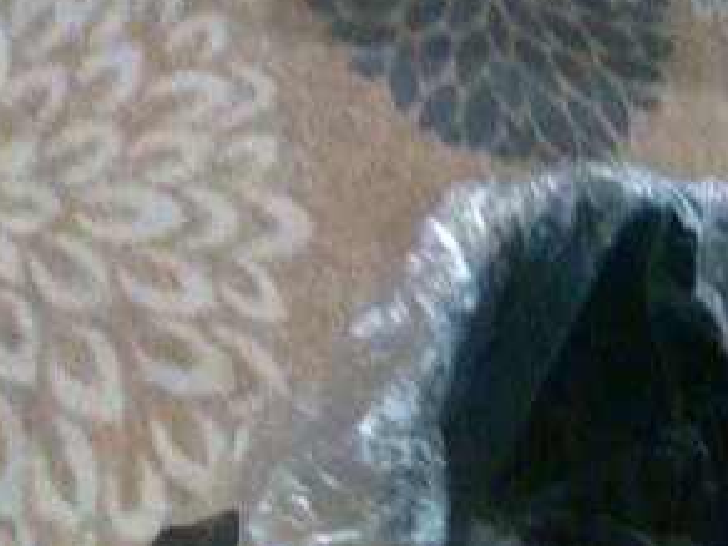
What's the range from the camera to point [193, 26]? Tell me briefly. The distance from the camera to point [193, 26] is 0.611 m.
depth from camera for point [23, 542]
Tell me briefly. Point [23, 542] is at a depth of 0.431 m.
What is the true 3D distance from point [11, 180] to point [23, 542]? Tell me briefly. The distance separating point [11, 180] and point [23, 542] is roughly 0.181 m.
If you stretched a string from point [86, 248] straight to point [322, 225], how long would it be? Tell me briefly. distance from point [86, 248] to point [322, 225] is roughly 0.155 m
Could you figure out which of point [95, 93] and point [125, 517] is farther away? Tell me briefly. When point [95, 93] and point [125, 517] are compared by camera distance, the farther is point [95, 93].
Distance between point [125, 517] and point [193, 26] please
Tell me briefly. Point [125, 517] and point [193, 26] sit about 0.291 m from each other.
